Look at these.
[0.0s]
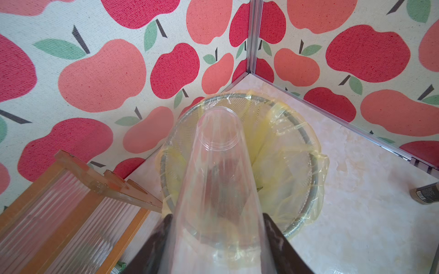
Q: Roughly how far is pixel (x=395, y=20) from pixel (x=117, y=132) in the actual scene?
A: roughly 752 mm
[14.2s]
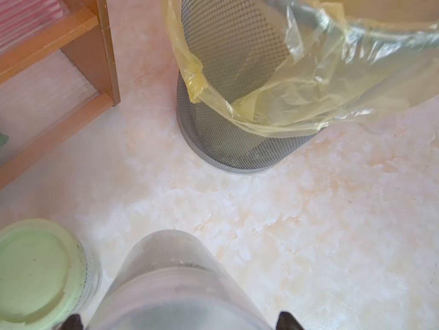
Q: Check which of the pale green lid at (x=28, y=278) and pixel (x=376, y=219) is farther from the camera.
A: pixel (x=376, y=219)
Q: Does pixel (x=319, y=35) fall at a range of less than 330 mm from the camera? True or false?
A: true
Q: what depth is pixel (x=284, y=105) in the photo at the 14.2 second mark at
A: roughly 204 mm
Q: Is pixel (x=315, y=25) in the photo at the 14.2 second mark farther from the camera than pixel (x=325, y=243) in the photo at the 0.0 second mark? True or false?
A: false
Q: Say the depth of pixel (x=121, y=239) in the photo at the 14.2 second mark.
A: roughly 345 mm
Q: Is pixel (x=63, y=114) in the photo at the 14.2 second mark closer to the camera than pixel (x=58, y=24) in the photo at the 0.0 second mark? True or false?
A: false
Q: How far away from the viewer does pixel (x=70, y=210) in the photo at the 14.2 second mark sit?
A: roughly 340 mm
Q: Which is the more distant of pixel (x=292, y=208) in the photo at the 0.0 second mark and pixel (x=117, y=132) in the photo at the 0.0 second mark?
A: pixel (x=117, y=132) in the photo at the 0.0 second mark
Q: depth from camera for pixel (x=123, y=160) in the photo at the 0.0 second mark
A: roughly 508 mm
